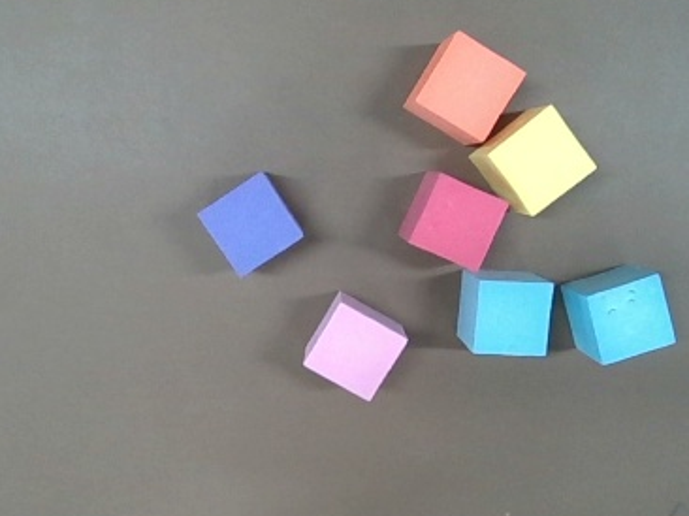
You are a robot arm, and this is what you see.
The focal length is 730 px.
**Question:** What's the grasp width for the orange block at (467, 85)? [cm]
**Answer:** 6.6 centimetres

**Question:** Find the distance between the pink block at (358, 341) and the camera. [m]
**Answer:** 0.585 metres

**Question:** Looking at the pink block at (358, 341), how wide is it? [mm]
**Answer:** 66 millimetres

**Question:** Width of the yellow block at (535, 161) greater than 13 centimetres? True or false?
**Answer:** False

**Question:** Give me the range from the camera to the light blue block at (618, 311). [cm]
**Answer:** 57.7 centimetres

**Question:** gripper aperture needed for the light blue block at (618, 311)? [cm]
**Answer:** 7.6 centimetres

